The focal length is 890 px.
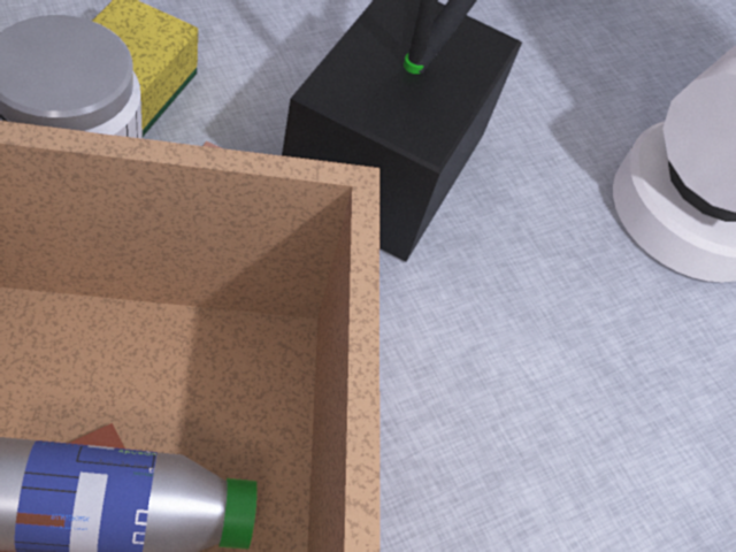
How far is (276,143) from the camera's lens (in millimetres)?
564

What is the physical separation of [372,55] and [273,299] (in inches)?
5.82

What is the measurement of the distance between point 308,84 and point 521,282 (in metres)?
0.17

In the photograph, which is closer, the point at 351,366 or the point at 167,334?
the point at 351,366

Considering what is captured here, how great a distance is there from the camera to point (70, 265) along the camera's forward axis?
1.483 ft

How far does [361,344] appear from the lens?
1.162 ft

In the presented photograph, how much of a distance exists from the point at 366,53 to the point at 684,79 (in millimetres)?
298

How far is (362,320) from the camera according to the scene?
361 mm

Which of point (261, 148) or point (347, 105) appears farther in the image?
point (261, 148)

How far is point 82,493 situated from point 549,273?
0.31 metres

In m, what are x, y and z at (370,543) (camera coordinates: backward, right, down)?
(-0.311, 0.001, 0.094)

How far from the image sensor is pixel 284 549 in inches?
16.57

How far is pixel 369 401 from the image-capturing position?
341mm

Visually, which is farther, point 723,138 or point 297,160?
point 723,138

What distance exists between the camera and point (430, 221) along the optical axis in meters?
0.55

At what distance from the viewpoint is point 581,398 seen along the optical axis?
50.0 centimetres

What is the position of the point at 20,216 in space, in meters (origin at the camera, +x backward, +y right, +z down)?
(-0.419, -0.164, -0.028)
